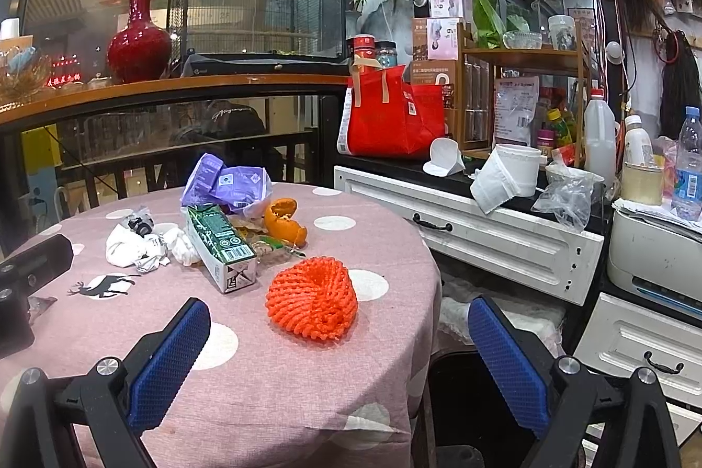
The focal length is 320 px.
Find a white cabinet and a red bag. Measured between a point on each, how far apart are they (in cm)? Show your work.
White cabinet: pixel (470, 224), depth ≈ 65.9 cm
Red bag: pixel (392, 114), depth ≈ 83.1 cm
Gap across the image ≈ 32.1 cm
Depth gap = 83.1 - 65.9 = 17.2 cm
Total distance = √(gap across the image² + depth gap²) = √(32.1² + 17.2²) = 36.4 cm
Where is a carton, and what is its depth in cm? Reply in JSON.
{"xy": [222, 244], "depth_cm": 33.2}
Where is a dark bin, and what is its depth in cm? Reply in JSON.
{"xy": [475, 422], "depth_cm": 49.5}
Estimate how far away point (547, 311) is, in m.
0.581
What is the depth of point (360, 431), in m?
0.200
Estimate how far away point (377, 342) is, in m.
0.264
